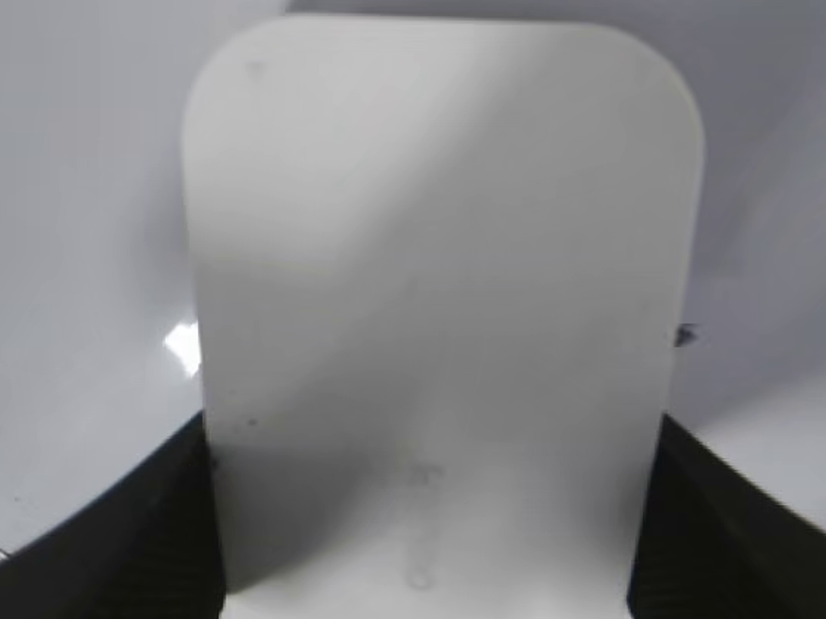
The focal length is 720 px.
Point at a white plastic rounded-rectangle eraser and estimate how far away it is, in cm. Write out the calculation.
Pixel: (442, 211)
Edges: (203, 347), (671, 347)
Size in pixels = 671 - 203 = 468 px
Actual size ≈ 6.1 cm
Distance = focal length * actual size / size in pixels = 720 * 6.1 / 468 = 9.4 cm
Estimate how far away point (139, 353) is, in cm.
15.0
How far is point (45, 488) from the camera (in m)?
0.168
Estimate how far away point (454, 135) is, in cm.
8.4
